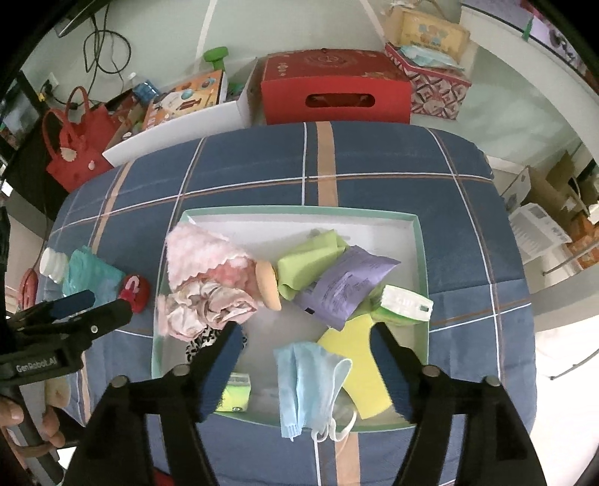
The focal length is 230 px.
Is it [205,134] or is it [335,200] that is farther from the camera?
[205,134]

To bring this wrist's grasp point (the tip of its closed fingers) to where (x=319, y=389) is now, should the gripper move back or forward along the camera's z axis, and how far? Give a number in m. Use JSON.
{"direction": "forward", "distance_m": 0.039}

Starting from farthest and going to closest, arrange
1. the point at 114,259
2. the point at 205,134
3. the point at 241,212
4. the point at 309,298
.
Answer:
the point at 205,134
the point at 114,259
the point at 241,212
the point at 309,298

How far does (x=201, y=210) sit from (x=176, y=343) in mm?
169

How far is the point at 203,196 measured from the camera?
1.031ft

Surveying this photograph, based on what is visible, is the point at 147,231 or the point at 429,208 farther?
the point at 147,231

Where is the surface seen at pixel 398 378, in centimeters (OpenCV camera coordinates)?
(3.5, 4.2, 7.1)

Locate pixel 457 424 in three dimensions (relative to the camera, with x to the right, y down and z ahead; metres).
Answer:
(0.180, 0.189, 0.174)

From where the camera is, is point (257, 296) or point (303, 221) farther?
point (303, 221)

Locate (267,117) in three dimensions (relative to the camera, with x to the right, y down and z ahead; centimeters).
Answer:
(-7.8, -31.7, 42.1)

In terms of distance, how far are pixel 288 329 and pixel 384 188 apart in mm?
219

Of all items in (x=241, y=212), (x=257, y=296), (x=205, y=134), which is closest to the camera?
(x=257, y=296)

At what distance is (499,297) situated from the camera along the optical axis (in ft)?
0.711

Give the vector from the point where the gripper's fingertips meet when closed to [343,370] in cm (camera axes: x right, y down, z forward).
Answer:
(3.1, 4.9, 4.0)

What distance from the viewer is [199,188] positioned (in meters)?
0.321

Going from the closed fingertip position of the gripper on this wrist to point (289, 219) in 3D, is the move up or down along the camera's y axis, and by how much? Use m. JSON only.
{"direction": "up", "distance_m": 0.090}

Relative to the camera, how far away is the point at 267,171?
31.9 cm

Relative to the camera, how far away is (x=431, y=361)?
0.208 meters

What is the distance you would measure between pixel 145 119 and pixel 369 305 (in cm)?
68.4

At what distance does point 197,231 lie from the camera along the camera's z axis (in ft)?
0.733

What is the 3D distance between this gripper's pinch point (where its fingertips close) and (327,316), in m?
0.067

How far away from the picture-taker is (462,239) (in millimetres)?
249

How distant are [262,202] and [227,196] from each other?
0.186 feet

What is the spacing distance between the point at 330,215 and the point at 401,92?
15.31 inches

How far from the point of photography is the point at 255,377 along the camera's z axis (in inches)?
8.77

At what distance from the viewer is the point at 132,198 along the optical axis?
338mm

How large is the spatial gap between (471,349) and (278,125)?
457mm
